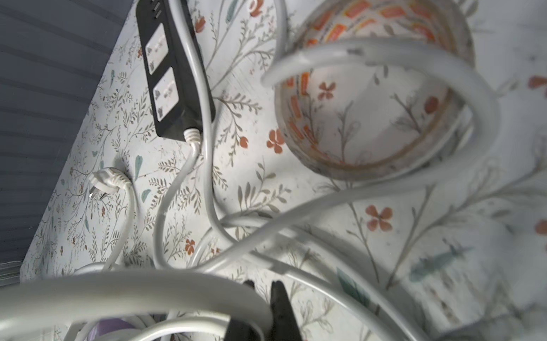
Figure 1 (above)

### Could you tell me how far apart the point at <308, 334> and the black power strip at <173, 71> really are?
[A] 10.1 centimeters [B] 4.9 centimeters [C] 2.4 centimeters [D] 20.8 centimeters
[D] 20.8 centimeters

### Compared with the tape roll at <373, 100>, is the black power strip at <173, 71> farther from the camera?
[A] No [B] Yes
[B] Yes

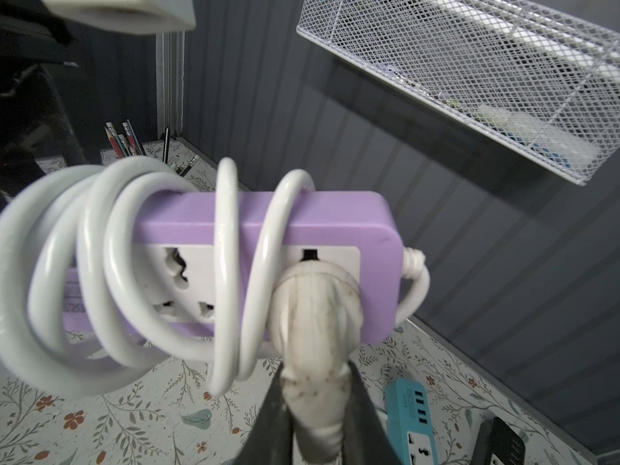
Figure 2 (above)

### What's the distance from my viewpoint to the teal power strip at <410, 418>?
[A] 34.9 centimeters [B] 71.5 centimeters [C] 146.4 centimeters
[A] 34.9 centimeters

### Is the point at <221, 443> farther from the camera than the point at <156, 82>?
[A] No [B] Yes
[A] No

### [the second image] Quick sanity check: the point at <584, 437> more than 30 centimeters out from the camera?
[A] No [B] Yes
[B] Yes

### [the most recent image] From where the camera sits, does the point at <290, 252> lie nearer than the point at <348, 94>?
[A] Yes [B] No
[A] Yes

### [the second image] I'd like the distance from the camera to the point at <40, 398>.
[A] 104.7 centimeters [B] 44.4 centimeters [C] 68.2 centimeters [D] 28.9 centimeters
[D] 28.9 centimeters

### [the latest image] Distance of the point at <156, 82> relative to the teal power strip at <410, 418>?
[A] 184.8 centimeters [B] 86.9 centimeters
[B] 86.9 centimeters

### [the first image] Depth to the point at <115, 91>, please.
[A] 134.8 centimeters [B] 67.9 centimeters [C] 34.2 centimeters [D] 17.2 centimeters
[C] 34.2 centimeters

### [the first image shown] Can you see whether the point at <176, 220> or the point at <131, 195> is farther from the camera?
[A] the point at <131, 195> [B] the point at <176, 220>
[A] the point at <131, 195>

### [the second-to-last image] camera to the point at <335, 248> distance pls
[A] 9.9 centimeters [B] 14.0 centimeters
[B] 14.0 centimeters

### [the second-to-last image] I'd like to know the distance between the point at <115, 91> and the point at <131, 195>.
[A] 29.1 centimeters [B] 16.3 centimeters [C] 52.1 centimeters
[B] 16.3 centimeters

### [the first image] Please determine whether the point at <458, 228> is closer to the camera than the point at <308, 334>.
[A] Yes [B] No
[A] Yes

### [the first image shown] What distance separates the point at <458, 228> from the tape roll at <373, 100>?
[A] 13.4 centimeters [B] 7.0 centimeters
[B] 7.0 centimeters

